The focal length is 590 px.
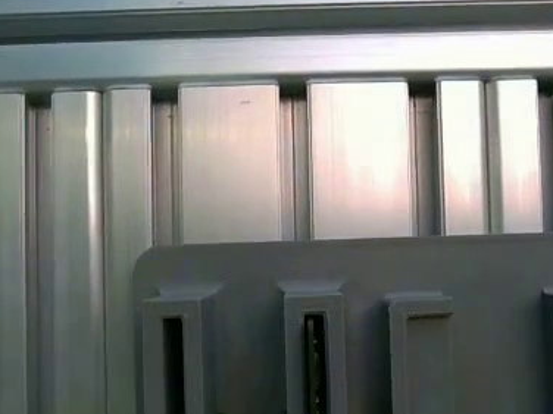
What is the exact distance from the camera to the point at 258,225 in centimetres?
17.8

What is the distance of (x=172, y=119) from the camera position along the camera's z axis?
0.602 feet

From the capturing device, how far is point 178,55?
183 millimetres

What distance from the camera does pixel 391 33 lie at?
18.4 cm

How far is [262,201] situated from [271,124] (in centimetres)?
2.4

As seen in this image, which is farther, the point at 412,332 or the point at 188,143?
the point at 188,143

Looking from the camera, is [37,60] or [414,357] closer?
[414,357]

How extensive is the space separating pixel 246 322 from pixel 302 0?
100mm

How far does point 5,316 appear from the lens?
6.94 inches

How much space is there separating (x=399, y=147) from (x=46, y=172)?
0.11 m

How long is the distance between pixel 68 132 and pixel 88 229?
31 millimetres

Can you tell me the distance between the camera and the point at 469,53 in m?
0.18

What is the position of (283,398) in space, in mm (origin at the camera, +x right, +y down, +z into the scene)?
(2, 56, 167)

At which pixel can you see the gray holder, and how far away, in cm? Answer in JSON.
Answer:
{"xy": [500, 282], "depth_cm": 16.9}

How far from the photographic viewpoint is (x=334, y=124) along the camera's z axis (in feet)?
0.59

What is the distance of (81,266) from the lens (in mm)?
178

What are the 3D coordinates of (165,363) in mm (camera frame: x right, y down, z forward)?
(-28, 40, 146)
